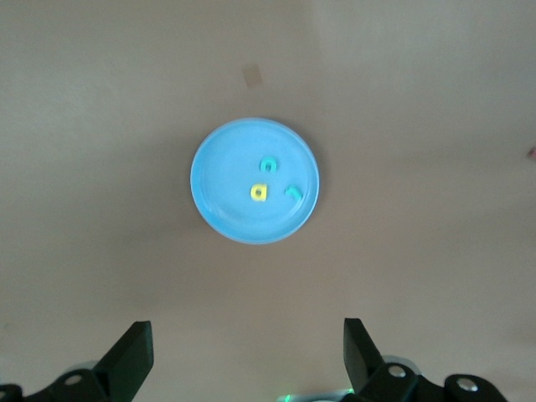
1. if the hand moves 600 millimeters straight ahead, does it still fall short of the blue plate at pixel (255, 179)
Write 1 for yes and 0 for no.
0
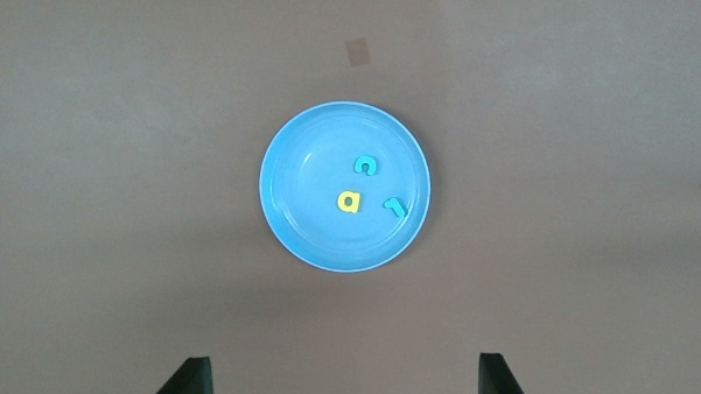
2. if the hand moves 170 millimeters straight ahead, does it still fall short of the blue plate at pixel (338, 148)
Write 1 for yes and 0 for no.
1
